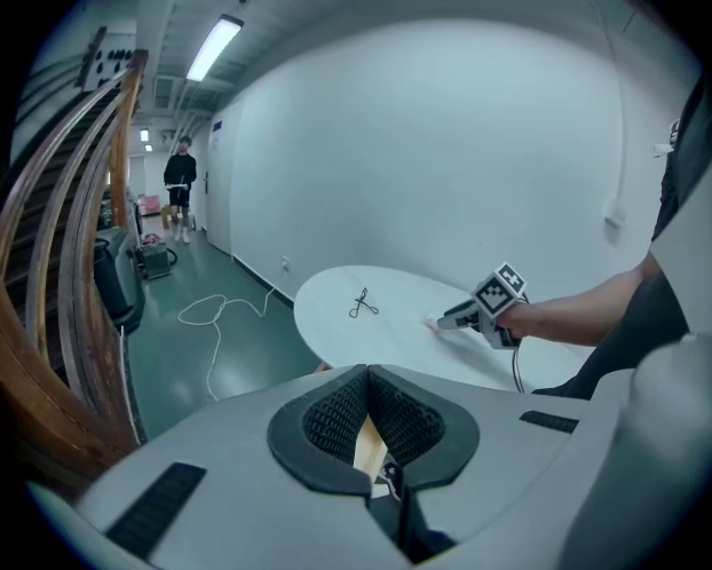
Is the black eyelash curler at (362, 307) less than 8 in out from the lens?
no

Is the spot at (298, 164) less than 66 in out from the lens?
yes

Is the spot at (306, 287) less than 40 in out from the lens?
yes

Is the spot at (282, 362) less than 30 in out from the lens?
no

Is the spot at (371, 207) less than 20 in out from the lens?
no

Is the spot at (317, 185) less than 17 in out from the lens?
no

